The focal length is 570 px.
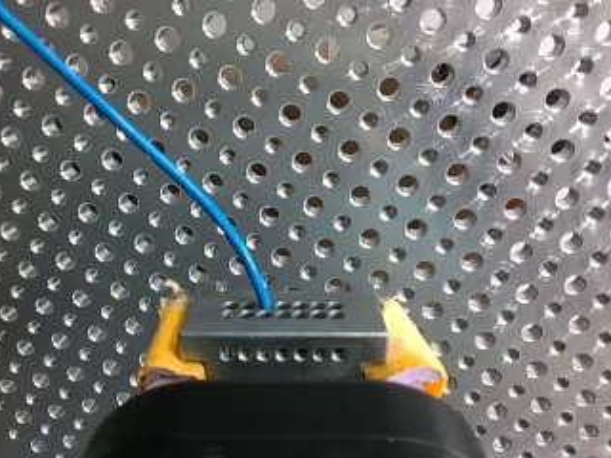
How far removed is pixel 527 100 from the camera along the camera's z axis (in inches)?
8.89

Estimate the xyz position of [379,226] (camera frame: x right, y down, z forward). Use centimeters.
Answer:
(3.1, -0.1, 24.6)

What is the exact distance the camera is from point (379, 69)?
0.737 feet

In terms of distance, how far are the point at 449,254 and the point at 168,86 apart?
5.36 inches

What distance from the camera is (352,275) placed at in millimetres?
255

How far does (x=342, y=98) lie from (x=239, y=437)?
18.0 cm

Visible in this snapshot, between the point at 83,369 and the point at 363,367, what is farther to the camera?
the point at 83,369

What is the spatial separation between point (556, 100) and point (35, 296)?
0.243 meters

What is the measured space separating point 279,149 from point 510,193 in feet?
0.313

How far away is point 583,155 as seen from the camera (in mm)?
232

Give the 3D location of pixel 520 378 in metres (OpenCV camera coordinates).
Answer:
(0.098, 0.069, 0.268)

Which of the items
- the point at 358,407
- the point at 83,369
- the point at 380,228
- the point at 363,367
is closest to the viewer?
the point at 358,407

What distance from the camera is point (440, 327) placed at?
26.2cm

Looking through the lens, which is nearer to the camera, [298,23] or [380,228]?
[298,23]

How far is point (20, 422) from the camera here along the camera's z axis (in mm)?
297

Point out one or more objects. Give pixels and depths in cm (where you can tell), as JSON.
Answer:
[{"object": "perforated table", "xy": [487, 191], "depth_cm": 24.2}, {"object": "blue cable", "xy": [153, 159]}, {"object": "connector", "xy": [285, 329], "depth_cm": 11.1}]

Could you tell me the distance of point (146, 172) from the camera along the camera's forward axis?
0.246m

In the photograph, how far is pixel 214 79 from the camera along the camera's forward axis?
22.9 cm
